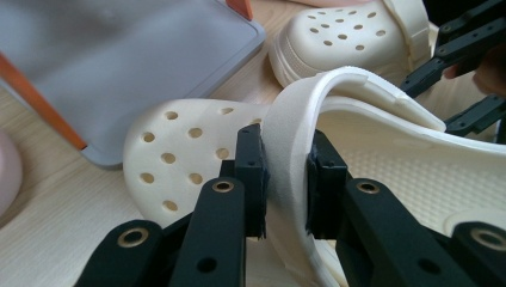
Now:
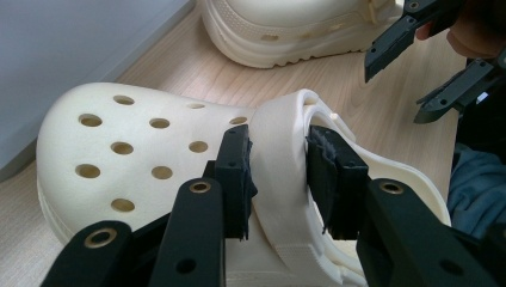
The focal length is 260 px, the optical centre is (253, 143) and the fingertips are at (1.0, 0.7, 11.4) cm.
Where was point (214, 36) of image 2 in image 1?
[278, 74]
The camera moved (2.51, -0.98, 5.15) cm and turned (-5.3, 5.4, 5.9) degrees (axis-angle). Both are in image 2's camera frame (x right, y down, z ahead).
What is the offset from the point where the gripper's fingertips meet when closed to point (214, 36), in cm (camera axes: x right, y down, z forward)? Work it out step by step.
In image 1: (278, 74)
Lens distortion: small
With the camera's turn undone = (278, 74) rotated by (5.3, -5.4, -5.9) degrees = (245, 47)
Parallax in x = 245 - 214 = 31 px
Pixels from centre = 245 - 253 = -8 px
Depth = (focal length * move right - pixels from centre * move ahead) / parallax = (260 * 2.51 - (-8) * 5.15) / 31 = (652.6 - (-41.2)) / 31 = 693.8 / 31 = 22.4 cm
Right of the camera = (x - centre x) * depth / focal length = (214 - 253) * 22.4 / 260 = -3.4 cm
Down from the camera = (y - centre y) * depth / focal length = (36 - 143) * 22.4 / 260 = -9.2 cm
From the fingertips = (right, down, depth) - fingertips = (-3.4, -9.2, 22.4) - (1.0, 0.7, 11.4) = (-4.4, -9.9, 11.0) cm
Between the fingers? no
